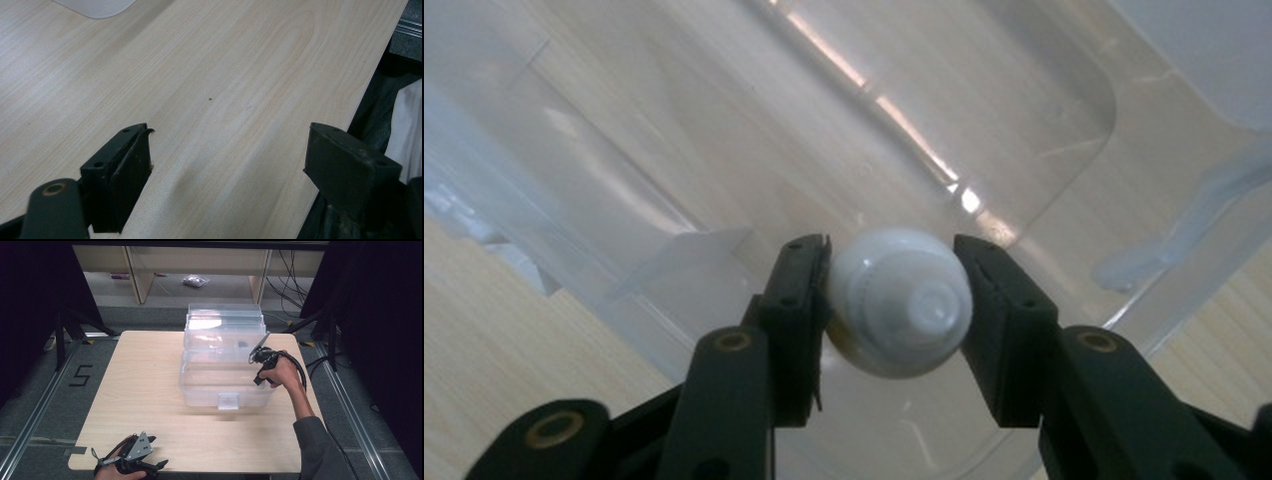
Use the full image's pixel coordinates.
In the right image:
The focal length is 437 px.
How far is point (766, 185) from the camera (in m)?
0.20
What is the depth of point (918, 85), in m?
0.20
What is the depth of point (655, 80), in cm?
19.4
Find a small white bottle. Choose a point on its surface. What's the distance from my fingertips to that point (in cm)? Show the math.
Where the fingertips would meet: pixel (881, 265), depth ≈ 11.2 cm
Small white bottle: pixel (902, 304), depth ≈ 7.9 cm
Forward = object depth − fingertip depth = 7.9 − 11.2 = -3.3 cm
Right of the fingertips ≈ 0.1 cm
Down from the fingertips ≈ 0.5 cm
Straight-line distance = √(forward² + right² + down²) = √((-3.3)² + 0.1² + 0.5²) = 3.3 cm
